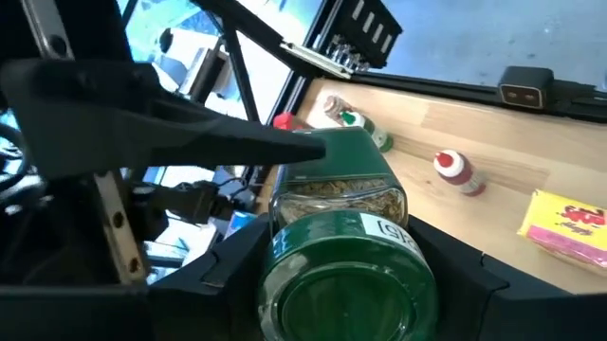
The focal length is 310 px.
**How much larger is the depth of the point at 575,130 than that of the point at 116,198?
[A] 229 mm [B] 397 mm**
[A] 229 mm

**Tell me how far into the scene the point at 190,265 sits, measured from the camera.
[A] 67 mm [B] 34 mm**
[A] 67 mm

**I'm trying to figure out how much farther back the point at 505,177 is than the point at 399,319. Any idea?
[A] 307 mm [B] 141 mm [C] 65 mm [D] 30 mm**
[A] 307 mm

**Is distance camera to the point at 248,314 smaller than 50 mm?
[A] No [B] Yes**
[A] No

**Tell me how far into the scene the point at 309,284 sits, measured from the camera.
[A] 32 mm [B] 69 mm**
[B] 69 mm

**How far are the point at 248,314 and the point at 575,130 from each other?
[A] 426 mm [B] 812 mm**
[A] 426 mm

